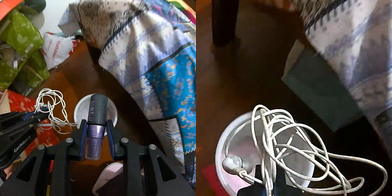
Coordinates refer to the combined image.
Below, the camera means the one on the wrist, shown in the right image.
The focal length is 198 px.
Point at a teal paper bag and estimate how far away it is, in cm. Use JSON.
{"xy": [316, 82], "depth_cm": 51.1}
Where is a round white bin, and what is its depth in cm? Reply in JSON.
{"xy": [219, 151], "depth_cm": 33.4}
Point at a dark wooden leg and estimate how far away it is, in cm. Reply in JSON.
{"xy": [224, 5], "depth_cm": 40.3}
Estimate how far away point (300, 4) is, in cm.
22.3
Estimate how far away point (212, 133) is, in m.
0.525
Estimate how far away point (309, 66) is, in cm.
49.0
